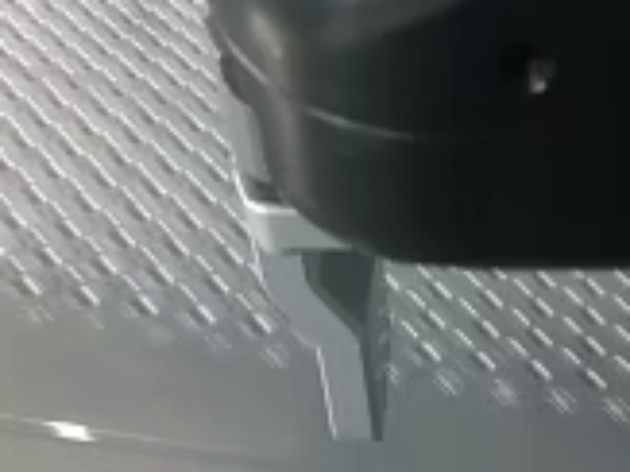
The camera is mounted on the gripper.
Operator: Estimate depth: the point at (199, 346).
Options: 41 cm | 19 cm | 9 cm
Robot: 41 cm
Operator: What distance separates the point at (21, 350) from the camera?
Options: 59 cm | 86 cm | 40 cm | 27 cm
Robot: 40 cm
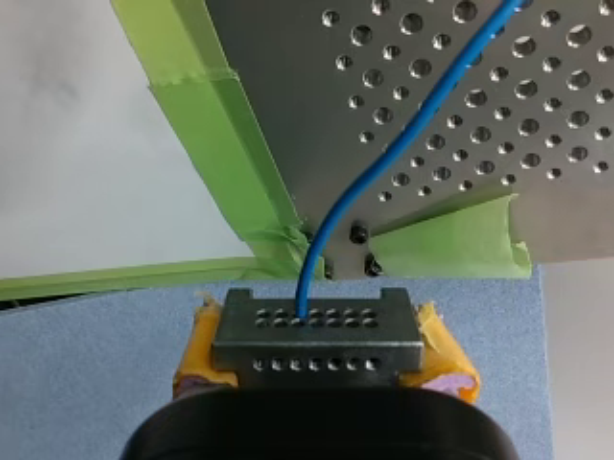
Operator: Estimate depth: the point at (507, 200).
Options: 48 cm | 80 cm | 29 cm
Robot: 29 cm
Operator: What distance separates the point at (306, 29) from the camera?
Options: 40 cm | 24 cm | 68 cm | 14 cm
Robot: 24 cm
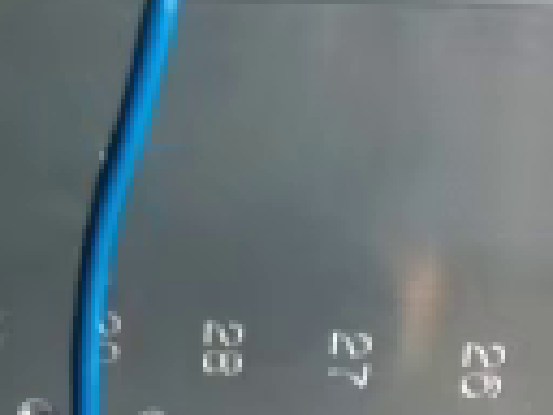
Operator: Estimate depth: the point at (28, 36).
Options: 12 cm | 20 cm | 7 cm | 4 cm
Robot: 20 cm
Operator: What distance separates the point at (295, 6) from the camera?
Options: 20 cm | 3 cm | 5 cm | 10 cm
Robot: 20 cm
